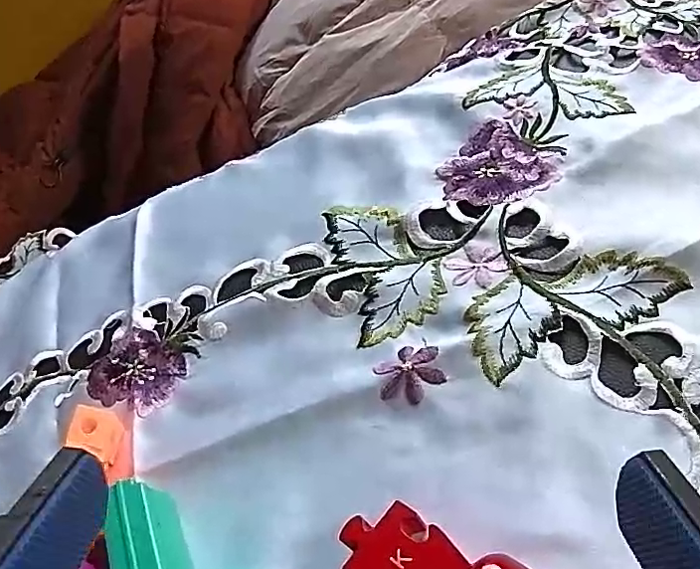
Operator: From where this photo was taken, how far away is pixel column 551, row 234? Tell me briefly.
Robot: The depth is 26.0 centimetres.
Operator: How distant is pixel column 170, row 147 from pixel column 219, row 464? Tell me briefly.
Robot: Somewhere around 38.3 centimetres.
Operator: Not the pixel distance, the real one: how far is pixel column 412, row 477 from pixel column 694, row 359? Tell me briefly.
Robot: Around 11.3 centimetres, point to point.
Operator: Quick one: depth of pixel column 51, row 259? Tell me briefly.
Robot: It's 39.1 centimetres away.
